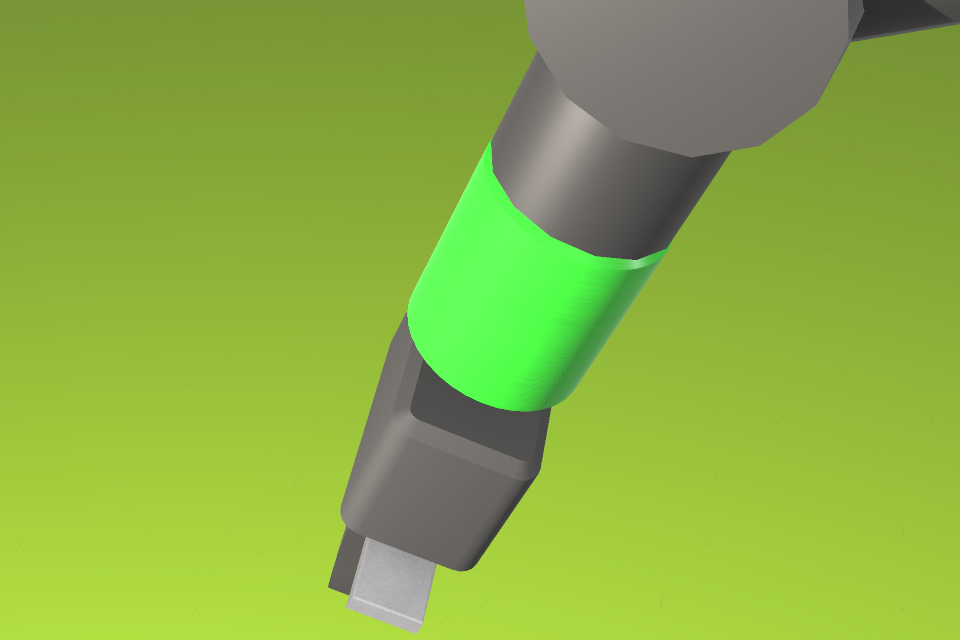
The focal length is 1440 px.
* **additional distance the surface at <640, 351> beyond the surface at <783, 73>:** 66.3 inches
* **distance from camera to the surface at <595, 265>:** 12.8 inches
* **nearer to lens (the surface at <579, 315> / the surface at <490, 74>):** the surface at <579, 315>
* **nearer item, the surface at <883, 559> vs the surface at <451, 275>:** the surface at <451, 275>
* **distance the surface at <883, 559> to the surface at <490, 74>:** 49.5 inches
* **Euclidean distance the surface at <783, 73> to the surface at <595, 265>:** 2.9 inches
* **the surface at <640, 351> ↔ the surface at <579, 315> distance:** 63.9 inches
